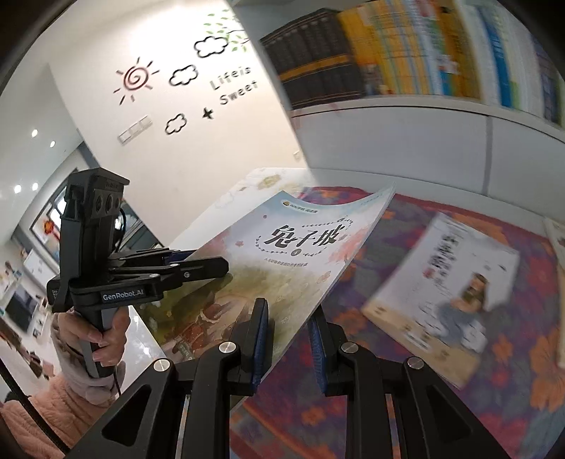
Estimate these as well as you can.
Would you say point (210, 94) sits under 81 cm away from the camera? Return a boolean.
false
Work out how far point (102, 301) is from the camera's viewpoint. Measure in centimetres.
Depth: 11.5 cm.
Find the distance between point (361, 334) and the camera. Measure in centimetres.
Estimated at 23.8 cm.
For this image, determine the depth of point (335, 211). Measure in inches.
It's 7.1 in away.
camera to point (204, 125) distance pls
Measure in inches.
It's roughly 52.3 in from the lens.
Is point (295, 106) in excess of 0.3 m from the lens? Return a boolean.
true
